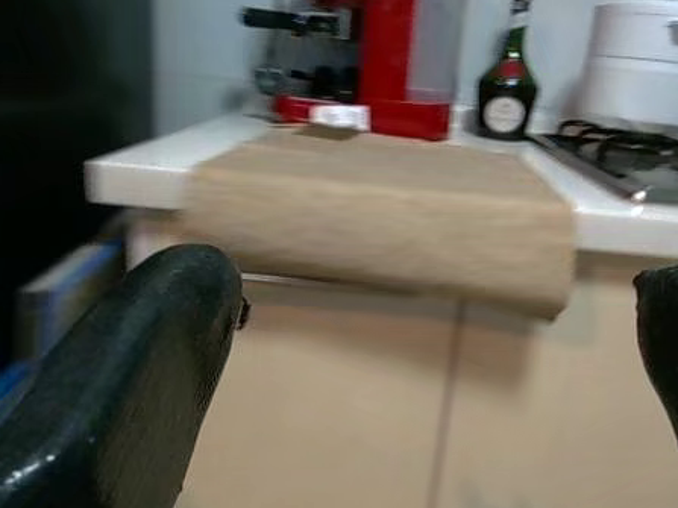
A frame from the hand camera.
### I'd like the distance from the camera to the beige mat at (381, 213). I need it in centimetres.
49.9cm

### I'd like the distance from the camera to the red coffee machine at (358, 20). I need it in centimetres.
81.9cm

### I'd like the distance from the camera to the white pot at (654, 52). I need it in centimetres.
75.5cm

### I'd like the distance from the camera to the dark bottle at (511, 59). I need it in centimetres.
90.0cm

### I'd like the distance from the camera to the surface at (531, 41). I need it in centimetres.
98.4cm

